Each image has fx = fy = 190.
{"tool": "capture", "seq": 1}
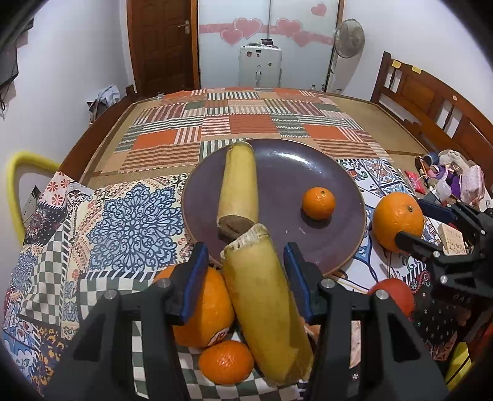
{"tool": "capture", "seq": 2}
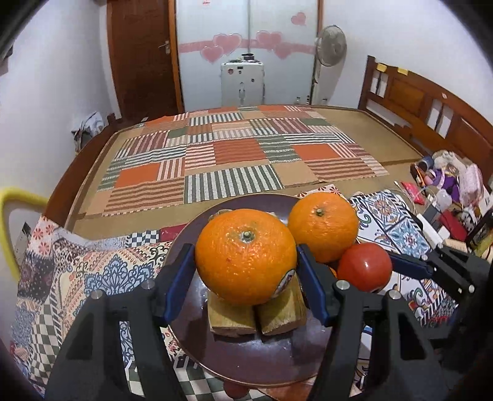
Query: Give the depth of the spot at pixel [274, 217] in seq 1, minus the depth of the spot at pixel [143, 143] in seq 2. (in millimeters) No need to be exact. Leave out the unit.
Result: -592
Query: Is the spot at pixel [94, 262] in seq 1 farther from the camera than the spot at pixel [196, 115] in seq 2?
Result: no
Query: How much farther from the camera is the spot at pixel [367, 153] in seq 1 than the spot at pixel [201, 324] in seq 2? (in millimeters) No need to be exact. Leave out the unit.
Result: 520
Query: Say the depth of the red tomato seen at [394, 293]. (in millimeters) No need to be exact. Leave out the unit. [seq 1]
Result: 97
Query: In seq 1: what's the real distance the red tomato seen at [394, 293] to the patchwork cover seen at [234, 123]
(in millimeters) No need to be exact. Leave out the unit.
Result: 741
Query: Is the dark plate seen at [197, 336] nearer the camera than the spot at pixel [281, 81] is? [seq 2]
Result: yes
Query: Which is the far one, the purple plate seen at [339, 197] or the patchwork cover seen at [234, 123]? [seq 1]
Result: patchwork cover
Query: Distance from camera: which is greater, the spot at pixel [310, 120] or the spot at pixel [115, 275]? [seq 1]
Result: spot at pixel [310, 120]
